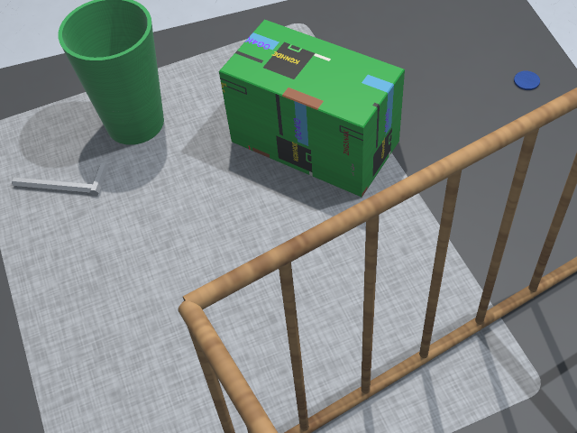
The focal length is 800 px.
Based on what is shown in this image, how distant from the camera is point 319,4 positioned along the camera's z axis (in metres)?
0.736

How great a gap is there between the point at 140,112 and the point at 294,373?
28.0 centimetres

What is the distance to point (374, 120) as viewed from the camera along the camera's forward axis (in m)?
0.554

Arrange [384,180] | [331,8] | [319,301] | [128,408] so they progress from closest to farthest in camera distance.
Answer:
[128,408] → [319,301] → [384,180] → [331,8]

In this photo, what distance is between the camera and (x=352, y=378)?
1.700ft

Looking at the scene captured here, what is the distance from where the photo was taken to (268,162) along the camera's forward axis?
24.75 inches

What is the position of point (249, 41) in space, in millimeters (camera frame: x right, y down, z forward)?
(-29, -130, 595)

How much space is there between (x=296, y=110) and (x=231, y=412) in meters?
0.212

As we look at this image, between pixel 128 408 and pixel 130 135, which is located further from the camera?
pixel 130 135

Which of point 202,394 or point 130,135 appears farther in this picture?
point 130,135

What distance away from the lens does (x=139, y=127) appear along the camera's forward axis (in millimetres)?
632

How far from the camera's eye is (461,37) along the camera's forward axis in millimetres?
699

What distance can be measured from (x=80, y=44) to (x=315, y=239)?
35.1 centimetres

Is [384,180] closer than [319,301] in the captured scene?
No

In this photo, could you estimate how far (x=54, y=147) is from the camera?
652mm

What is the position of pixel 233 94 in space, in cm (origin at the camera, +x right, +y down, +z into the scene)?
(-4.0, -9.0, 59.1)

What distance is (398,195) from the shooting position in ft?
1.131

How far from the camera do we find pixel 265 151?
0.626 meters

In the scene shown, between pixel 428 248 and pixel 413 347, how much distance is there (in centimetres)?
8.0

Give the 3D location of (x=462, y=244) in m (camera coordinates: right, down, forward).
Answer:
(0.125, 0.020, 0.573)

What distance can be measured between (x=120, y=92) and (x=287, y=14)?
0.207 meters

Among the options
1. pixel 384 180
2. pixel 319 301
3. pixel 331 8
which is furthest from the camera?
pixel 331 8

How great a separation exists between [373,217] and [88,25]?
1.155 feet
